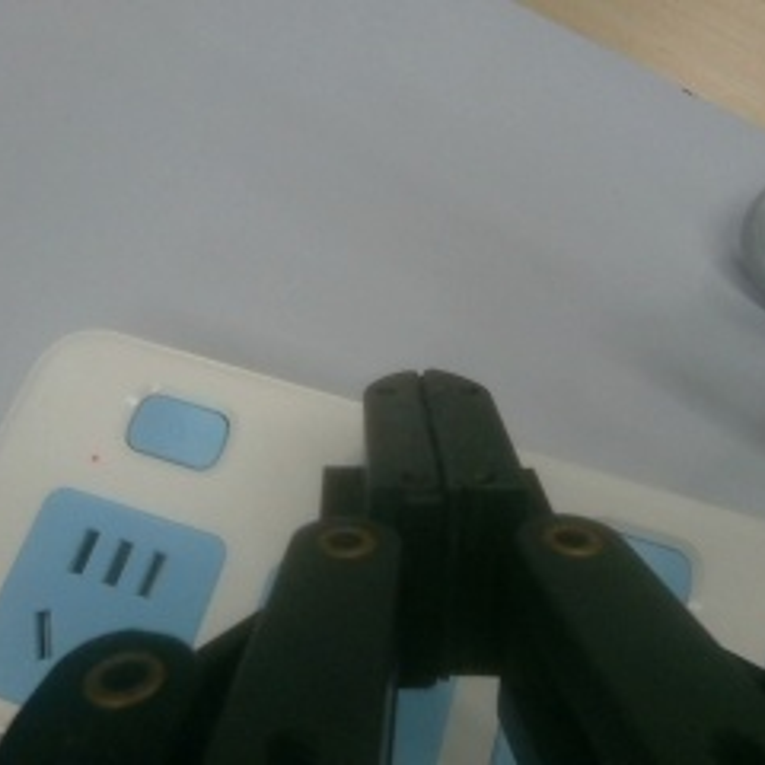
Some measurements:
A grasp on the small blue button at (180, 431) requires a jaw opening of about 11 mm.
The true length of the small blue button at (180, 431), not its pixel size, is 17 mm.
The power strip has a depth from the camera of 122 mm.
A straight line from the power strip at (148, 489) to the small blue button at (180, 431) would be 12 mm long.
